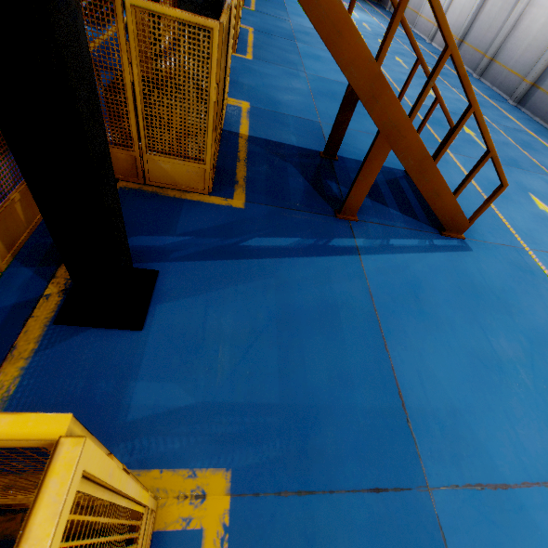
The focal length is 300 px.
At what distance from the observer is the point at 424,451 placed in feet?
9.96

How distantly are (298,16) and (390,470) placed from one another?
22066mm

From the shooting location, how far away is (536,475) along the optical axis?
3.13 metres

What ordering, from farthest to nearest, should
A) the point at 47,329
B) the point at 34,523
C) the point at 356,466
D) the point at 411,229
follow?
the point at 411,229
the point at 47,329
the point at 356,466
the point at 34,523

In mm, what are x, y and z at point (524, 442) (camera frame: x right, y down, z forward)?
(2871, 1932, 3345)

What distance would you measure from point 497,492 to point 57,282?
202 inches

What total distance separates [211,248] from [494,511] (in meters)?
4.24

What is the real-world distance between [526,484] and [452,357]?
141cm

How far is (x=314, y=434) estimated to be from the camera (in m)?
2.92

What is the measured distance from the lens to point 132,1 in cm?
312

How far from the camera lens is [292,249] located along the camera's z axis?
14.9 feet

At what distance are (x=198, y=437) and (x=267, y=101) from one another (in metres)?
8.13

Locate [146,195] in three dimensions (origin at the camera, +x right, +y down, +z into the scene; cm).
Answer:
(-195, -120, 459)

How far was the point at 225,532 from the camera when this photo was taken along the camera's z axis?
232cm

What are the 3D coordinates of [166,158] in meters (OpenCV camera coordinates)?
(-1.58, -1.71, 4.44)

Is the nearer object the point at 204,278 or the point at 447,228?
the point at 204,278

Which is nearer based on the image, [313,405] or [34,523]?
[34,523]

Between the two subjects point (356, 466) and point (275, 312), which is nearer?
point (356, 466)

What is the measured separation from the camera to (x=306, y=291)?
4.07 metres

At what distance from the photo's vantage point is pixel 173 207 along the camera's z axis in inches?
179

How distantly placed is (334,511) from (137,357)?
231cm

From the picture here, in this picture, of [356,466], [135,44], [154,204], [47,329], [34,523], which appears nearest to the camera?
[34,523]

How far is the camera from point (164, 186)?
189 inches
